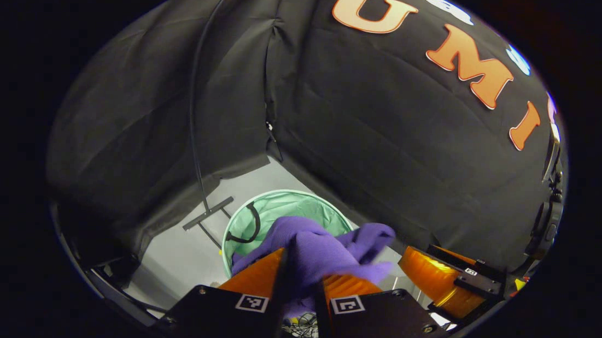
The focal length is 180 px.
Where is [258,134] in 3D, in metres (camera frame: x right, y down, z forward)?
(-0.241, -0.226, 0.952)

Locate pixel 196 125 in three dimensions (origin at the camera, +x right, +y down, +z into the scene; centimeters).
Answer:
(-45.7, -22.3, 64.7)

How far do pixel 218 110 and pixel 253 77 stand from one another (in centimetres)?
23.8

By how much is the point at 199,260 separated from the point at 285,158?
89.9 centimetres

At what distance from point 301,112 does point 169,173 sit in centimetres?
72.1

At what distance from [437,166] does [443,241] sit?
0.562 m

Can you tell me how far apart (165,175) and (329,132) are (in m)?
0.805

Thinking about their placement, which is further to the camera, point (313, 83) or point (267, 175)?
point (267, 175)

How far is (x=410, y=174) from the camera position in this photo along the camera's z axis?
64.3 cm

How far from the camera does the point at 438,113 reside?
17.74 inches

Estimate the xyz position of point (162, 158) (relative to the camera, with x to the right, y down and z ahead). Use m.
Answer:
(-0.579, -0.058, 0.558)

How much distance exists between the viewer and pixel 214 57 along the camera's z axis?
489mm

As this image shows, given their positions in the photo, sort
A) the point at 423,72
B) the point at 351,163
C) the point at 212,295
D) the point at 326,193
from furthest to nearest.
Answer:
the point at 326,193, the point at 351,163, the point at 423,72, the point at 212,295

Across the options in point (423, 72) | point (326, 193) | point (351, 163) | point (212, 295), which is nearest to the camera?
point (212, 295)

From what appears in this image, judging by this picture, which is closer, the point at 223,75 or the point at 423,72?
the point at 423,72

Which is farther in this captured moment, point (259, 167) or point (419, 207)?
point (259, 167)

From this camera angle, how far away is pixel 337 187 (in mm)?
944

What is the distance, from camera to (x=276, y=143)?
1.048 metres

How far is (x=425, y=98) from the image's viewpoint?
1.486 ft

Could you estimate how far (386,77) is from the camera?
49.8 centimetres

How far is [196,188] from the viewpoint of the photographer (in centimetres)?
86.2

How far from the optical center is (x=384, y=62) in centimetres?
46.6

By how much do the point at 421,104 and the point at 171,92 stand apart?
0.874m
